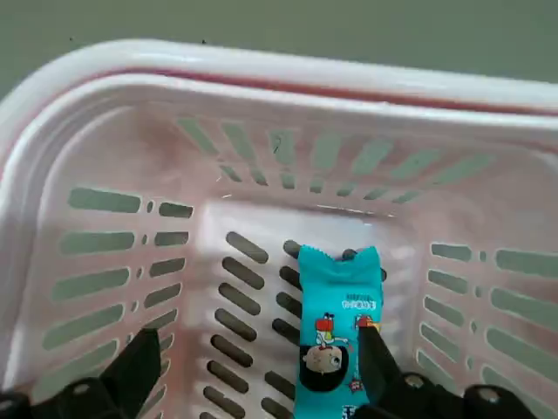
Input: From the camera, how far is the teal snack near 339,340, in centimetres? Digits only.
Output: 19.5
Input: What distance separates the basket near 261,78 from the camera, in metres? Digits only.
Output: 0.088
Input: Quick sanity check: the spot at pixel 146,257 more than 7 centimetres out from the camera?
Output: Yep
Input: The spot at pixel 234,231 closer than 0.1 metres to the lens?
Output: Nope
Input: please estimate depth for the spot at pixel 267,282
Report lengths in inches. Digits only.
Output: 9.3
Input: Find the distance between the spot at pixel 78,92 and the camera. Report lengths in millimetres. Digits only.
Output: 93
